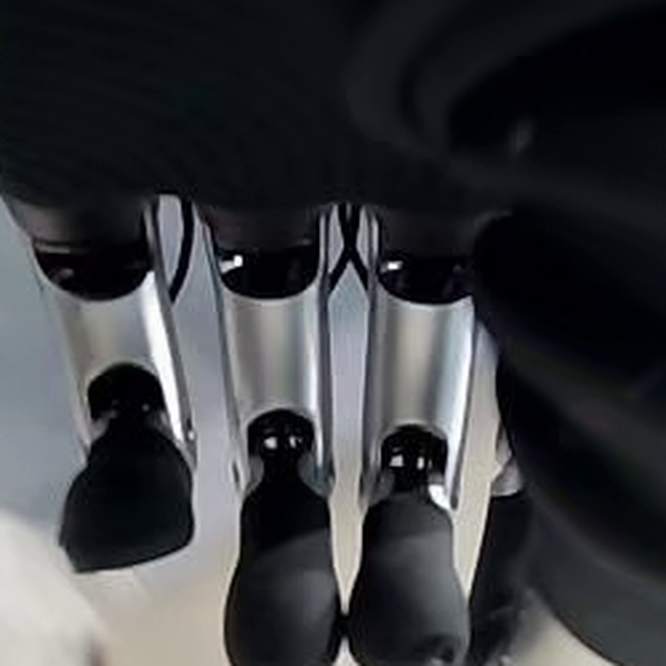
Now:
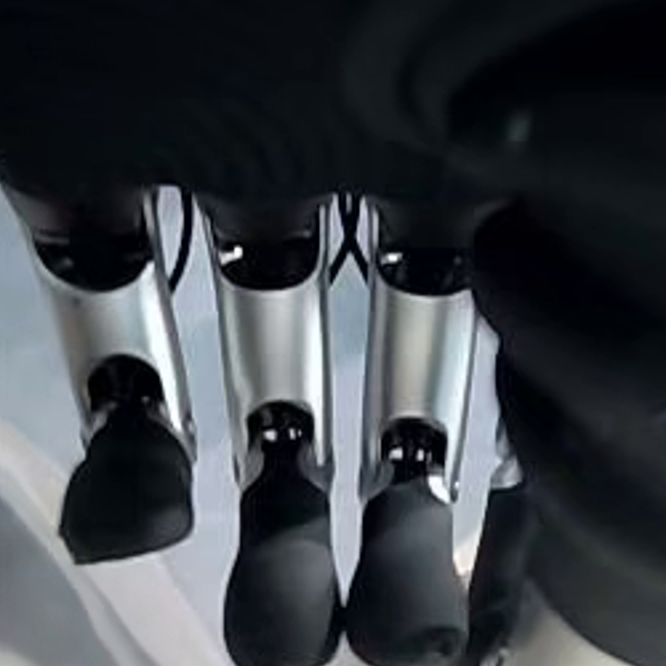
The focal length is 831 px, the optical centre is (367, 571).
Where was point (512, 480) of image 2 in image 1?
on the gripper
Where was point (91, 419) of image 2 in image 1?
on the gripper
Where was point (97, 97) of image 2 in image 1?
on the gripper
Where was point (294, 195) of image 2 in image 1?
on the gripper
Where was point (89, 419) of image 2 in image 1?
on the gripper
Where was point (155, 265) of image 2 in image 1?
on the gripper
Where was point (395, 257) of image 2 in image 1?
on the gripper
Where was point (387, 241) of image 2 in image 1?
on the gripper
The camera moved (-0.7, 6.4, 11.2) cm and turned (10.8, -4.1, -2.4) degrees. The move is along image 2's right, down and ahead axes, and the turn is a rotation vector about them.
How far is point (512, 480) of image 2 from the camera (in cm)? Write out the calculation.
In image 1: it moves with the camera, so can't triangulate
Depth ≈ 12.1 cm
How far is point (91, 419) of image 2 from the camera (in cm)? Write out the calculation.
In image 1: it moves with the camera, so can't triangulate
Depth ≈ 13.4 cm
